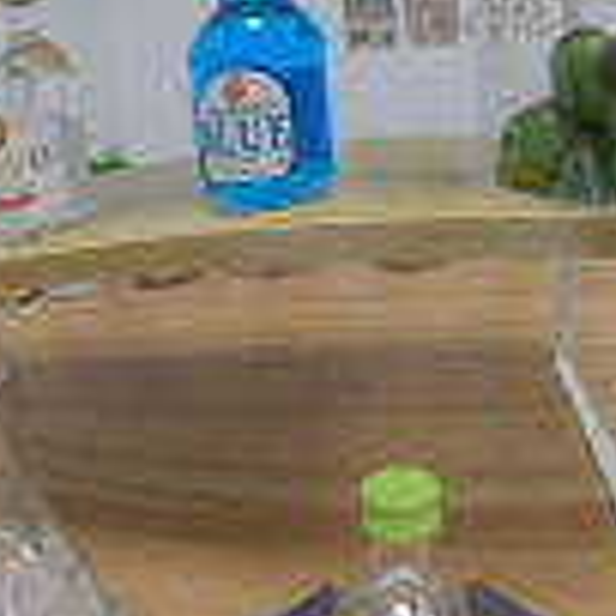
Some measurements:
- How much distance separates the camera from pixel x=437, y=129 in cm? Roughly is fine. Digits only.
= 179
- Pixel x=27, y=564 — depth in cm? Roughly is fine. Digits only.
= 11
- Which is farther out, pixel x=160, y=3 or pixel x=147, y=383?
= pixel x=160, y=3
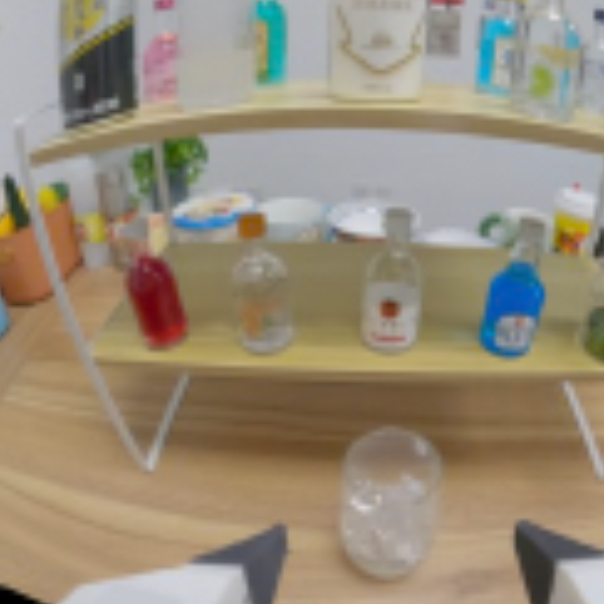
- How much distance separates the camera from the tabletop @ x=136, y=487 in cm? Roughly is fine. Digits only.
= 39
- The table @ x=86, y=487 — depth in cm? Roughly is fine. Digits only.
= 39
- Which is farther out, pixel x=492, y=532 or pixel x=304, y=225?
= pixel x=304, y=225
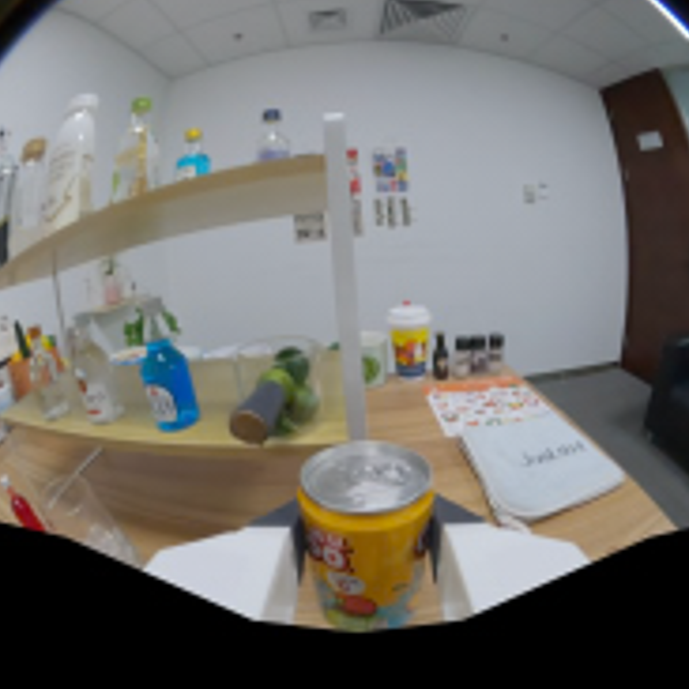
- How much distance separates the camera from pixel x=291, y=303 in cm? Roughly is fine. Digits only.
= 201
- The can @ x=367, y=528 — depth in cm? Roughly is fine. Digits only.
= 9
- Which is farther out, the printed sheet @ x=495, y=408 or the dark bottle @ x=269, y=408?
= printed sheet
